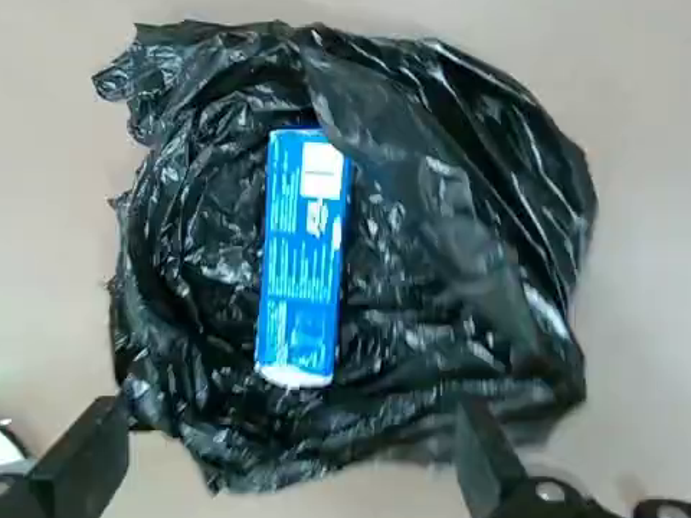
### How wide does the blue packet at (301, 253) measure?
5.5 cm.

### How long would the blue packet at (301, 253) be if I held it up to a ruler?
19.0 cm.

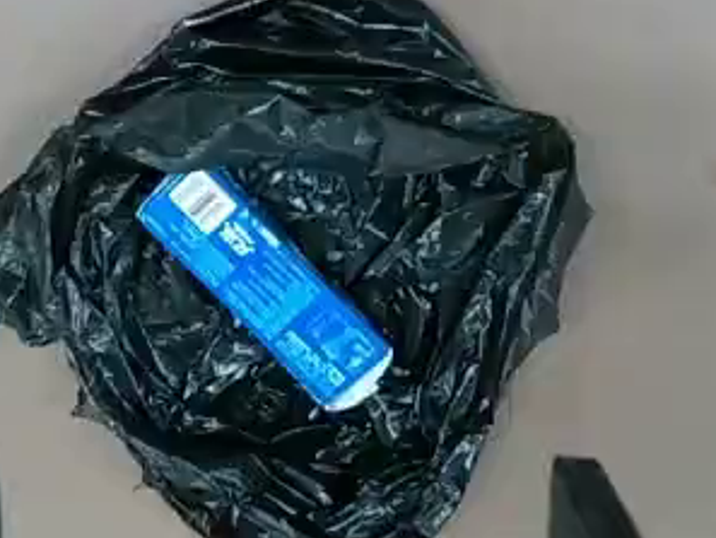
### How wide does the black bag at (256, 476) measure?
33.1 cm.

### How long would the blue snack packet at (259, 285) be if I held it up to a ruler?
18.9 cm.

